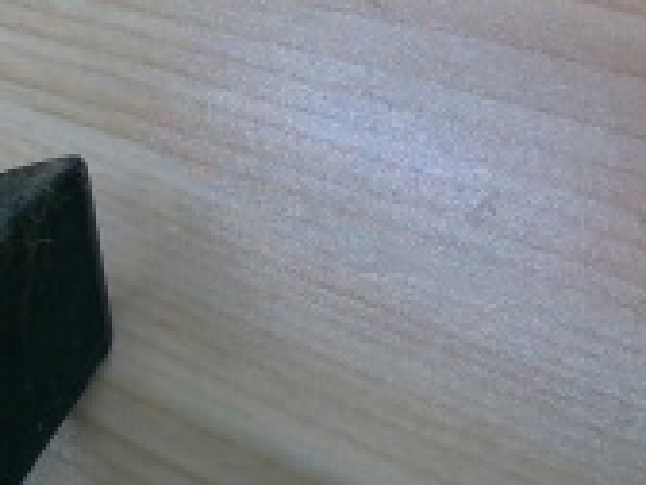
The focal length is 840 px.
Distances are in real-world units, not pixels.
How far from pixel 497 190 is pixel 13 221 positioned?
0.055 meters

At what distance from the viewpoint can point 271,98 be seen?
110 mm

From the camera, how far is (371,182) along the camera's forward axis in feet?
0.340

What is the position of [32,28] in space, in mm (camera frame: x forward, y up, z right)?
(118, 29, -39)

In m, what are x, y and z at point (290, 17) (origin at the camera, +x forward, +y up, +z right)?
(0.113, 0.031, -0.004)

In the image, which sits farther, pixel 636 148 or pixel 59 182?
pixel 636 148

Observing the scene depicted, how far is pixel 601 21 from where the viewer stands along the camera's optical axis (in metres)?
0.107

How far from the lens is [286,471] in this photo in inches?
3.69

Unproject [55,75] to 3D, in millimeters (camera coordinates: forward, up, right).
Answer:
(115, 22, -35)

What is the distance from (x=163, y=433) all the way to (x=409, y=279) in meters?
0.032

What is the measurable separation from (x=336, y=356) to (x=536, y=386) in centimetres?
2.3

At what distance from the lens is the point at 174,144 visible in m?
0.109

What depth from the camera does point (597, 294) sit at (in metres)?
0.095

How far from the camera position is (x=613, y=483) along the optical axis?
0.290ft

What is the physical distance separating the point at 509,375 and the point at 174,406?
37 millimetres

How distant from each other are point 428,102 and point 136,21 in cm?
4.2

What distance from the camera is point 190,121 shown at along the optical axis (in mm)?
110

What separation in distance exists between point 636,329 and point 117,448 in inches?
2.33

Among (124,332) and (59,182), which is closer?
(59,182)

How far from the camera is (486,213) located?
0.100m
